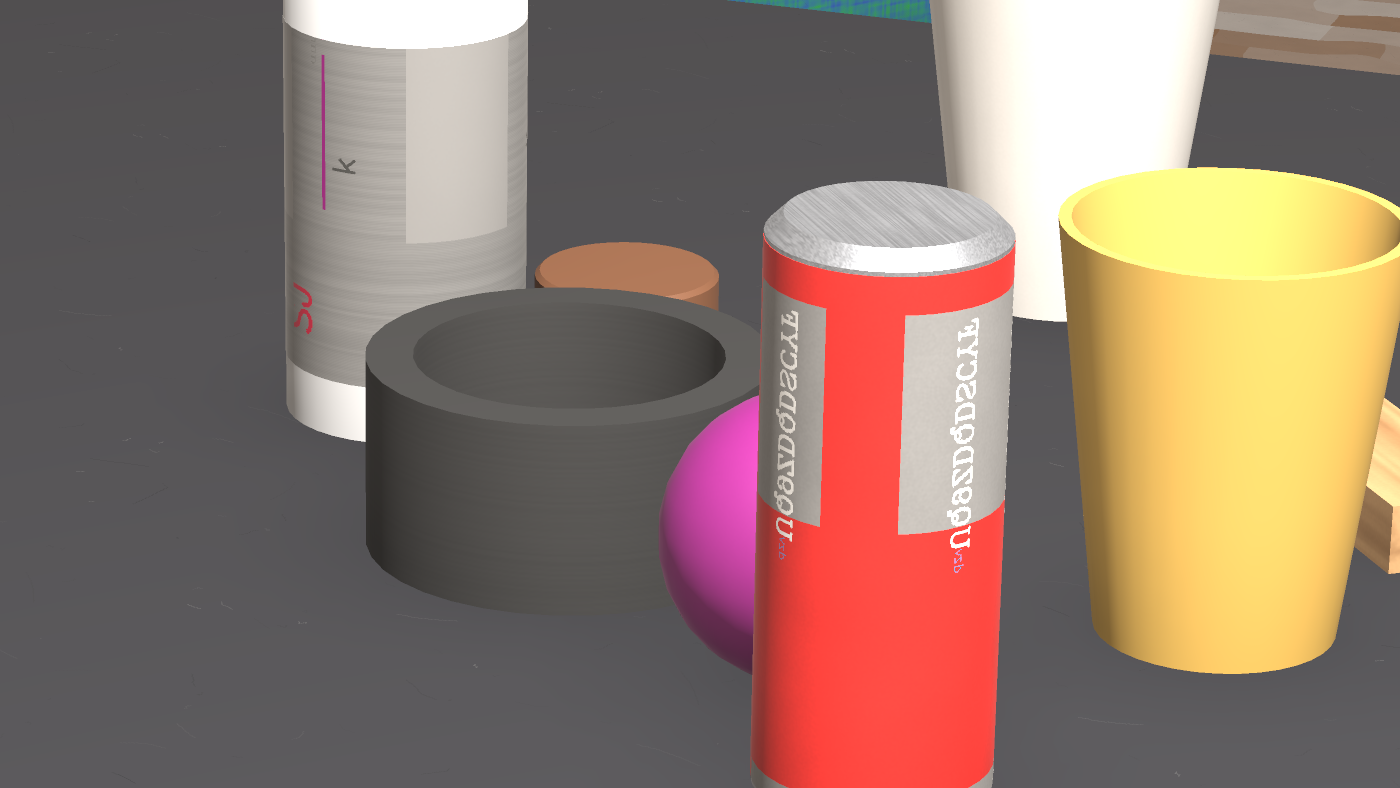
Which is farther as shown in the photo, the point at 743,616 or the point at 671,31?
the point at 671,31

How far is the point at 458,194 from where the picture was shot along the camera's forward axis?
1311 mm

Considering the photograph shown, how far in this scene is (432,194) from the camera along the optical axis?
1.309 m

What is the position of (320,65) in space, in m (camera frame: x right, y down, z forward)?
(-0.096, -0.083, 1.303)

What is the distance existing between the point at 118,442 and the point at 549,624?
0.162 metres

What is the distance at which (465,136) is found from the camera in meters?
1.307

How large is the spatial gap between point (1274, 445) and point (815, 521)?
0.138m

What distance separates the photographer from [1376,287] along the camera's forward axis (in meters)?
1.169

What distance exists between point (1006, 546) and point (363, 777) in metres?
0.207

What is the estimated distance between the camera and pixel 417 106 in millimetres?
1300

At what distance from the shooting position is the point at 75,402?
4.447 ft

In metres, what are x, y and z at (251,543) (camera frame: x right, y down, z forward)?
(-0.110, 0.037, 1.265)

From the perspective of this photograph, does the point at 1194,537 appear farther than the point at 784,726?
Yes

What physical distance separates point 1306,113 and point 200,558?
0.494 meters

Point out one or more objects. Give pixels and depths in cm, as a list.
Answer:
- can [880, 488]: 108.1 cm

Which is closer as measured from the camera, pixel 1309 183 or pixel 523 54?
pixel 1309 183

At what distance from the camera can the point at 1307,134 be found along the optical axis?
1.598 metres

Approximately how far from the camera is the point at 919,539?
3.563 ft
